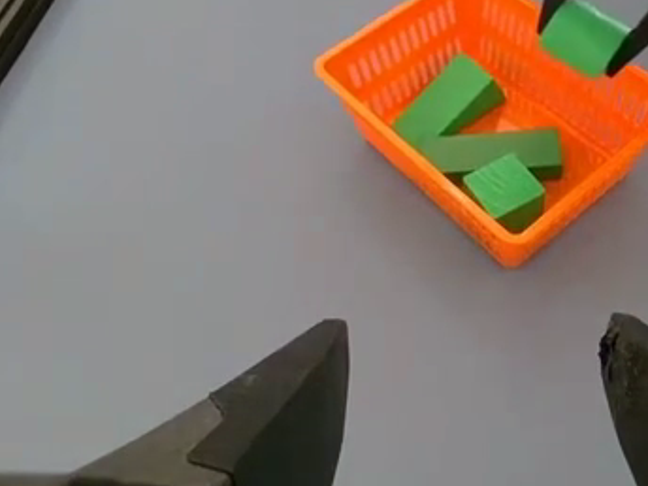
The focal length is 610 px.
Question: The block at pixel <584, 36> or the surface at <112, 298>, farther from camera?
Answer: surface at <112, 298>

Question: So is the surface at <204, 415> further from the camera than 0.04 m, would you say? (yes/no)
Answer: yes

